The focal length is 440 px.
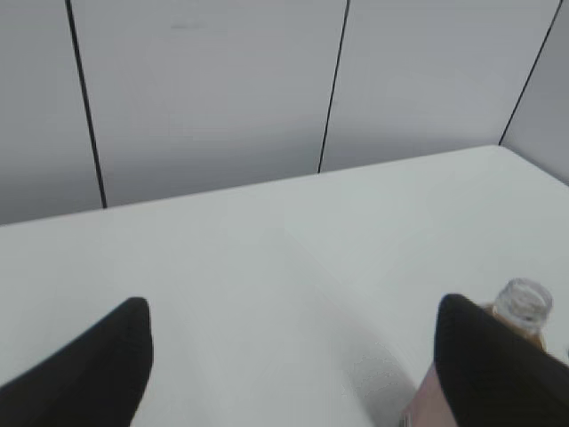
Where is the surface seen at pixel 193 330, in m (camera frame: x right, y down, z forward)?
(-0.095, 0.137, 0.457)

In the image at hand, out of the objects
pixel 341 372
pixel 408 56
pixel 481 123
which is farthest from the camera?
pixel 481 123

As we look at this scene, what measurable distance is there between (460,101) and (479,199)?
19.2cm

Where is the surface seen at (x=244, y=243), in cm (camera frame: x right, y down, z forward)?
(-5.4, 5.9, 57.8)

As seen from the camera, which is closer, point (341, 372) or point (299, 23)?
point (341, 372)

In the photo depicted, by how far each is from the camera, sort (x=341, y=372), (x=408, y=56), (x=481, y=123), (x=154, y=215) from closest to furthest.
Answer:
(x=341, y=372)
(x=154, y=215)
(x=408, y=56)
(x=481, y=123)

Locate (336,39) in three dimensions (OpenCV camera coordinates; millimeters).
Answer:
(77, -238, 654)

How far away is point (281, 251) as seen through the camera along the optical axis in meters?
0.572

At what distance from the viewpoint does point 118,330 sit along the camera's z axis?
91 mm

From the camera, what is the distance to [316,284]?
20.88 inches

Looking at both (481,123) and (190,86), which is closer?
(190,86)

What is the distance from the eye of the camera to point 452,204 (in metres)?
0.709

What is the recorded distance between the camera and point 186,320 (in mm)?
466

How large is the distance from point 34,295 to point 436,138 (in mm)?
700

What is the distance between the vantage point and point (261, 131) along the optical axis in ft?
2.283

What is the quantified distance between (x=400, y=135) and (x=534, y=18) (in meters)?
0.288

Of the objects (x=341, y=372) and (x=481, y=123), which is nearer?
(x=341, y=372)

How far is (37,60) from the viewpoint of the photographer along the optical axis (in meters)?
0.525

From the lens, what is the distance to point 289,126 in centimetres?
70.9

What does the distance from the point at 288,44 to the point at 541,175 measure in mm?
538

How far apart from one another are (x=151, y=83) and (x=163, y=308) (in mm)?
302

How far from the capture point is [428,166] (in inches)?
31.83
